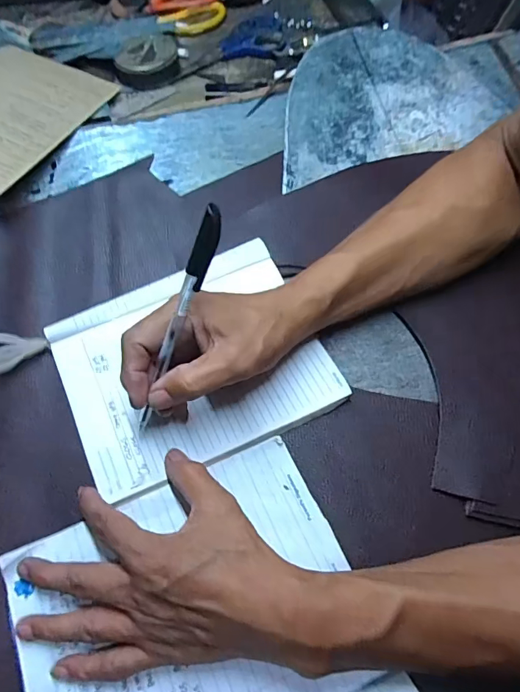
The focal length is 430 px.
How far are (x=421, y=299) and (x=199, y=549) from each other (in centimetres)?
26.9

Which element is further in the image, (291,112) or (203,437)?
(291,112)

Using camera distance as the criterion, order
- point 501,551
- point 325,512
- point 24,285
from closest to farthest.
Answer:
point 501,551, point 325,512, point 24,285

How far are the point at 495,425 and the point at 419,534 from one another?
10.2 cm

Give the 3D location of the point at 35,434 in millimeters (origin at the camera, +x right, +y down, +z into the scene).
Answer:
(-169, 67, 304)

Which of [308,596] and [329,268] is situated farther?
[329,268]

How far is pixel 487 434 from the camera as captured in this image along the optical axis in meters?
0.33

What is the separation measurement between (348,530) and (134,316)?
0.23 meters

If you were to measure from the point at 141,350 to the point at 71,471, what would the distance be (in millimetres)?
112

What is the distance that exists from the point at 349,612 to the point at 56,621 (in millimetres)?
172

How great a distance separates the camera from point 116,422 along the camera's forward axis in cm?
31.1

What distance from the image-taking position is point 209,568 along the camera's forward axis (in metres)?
0.23

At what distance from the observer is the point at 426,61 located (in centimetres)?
49.1

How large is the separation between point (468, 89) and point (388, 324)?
288 mm

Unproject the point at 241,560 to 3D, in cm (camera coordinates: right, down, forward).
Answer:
(-1.1, 11.9, 22.9)

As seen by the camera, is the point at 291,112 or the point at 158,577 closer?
the point at 158,577

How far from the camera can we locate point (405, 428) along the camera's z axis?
1.101 feet

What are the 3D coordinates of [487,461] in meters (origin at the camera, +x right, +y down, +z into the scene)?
(0.161, 0.085, 0.323)

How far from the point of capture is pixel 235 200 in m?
0.42

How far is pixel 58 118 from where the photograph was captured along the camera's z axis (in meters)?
0.46

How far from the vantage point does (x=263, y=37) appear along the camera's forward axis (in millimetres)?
581

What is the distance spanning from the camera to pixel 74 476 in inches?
11.59

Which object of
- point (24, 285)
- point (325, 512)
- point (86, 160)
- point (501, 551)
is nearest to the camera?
point (501, 551)
